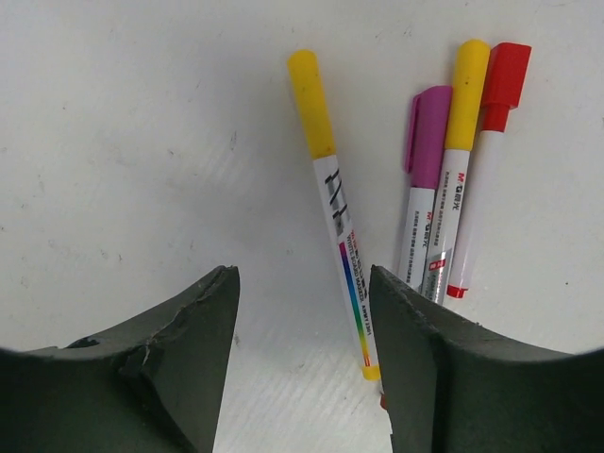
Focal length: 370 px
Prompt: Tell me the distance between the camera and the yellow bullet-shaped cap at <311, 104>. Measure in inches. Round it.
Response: About 6 in.

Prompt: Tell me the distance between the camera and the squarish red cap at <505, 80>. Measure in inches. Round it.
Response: About 6 in.

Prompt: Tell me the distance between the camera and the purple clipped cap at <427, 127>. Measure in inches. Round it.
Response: About 6 in.

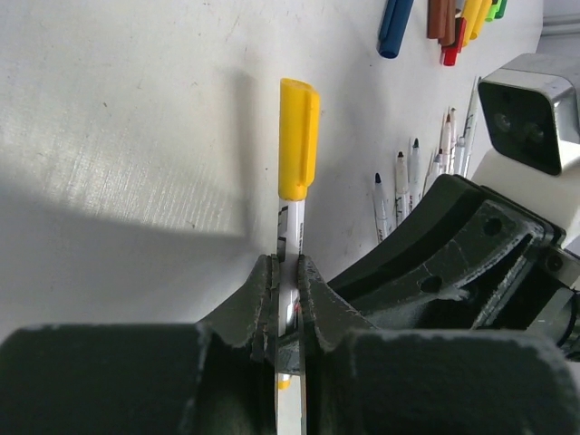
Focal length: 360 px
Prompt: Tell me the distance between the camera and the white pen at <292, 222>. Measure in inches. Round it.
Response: About 5 in.

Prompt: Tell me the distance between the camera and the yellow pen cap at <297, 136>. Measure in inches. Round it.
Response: About 5 in.

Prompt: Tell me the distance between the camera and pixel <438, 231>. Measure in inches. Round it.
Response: About 6 in.

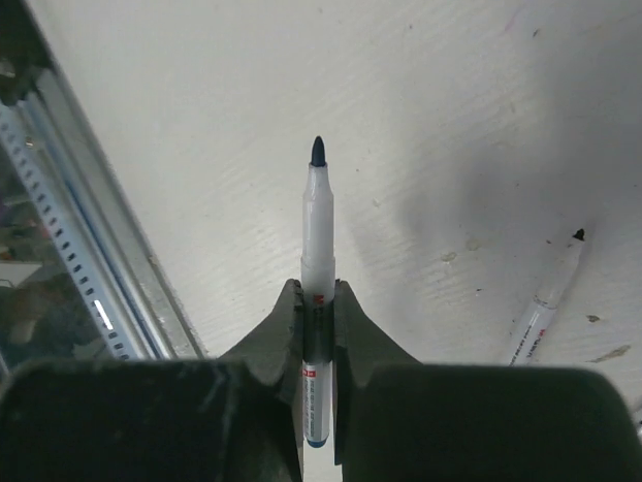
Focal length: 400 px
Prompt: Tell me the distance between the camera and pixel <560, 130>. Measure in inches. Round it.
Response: About 6 in.

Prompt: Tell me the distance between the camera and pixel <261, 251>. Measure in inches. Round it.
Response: About 9 in.

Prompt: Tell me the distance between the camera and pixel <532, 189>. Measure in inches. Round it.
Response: About 6 in.

